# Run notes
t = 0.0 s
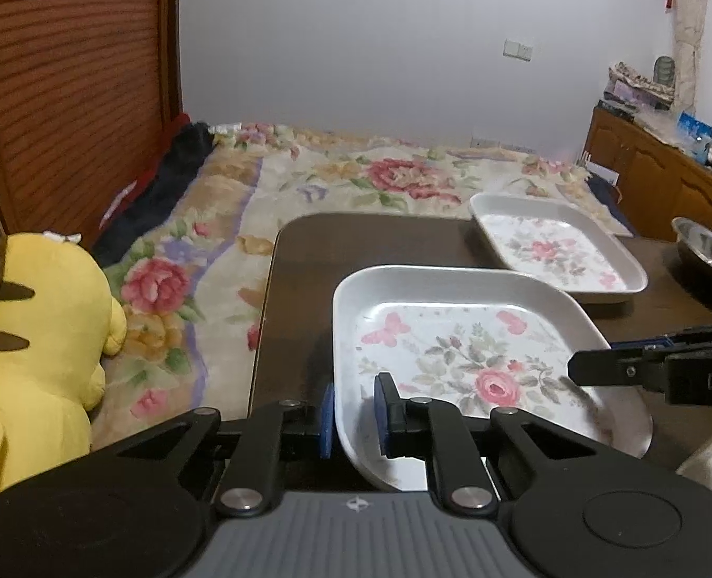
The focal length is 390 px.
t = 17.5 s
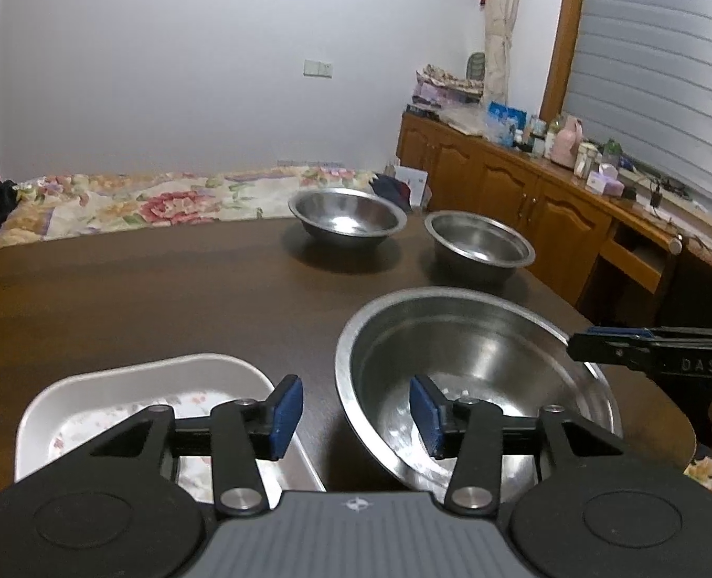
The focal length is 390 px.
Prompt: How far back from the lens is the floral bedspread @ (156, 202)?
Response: 109.8 centimetres.

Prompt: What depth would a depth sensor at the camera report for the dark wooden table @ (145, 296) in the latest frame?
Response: 30.0 centimetres.

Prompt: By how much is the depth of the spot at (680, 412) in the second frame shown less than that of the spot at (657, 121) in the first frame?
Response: 115.6 centimetres.

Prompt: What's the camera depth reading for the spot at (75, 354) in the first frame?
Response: 35.4 centimetres.

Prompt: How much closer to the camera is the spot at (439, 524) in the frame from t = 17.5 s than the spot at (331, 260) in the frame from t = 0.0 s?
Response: 22.7 centimetres.

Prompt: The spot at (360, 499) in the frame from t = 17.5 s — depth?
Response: 6.1 centimetres.

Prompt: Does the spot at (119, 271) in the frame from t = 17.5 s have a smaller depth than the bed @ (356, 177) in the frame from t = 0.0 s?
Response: Yes.

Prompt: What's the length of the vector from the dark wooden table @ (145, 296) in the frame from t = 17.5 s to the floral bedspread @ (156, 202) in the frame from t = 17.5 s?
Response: 95.6 centimetres.

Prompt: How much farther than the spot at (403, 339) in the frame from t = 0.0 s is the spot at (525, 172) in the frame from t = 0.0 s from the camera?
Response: 102.6 centimetres.

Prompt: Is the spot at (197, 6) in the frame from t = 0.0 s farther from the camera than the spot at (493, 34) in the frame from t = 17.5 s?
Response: No.

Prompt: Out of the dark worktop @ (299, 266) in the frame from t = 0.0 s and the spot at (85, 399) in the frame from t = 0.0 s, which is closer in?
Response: The dark worktop @ (299, 266) in the frame from t = 0.0 s.

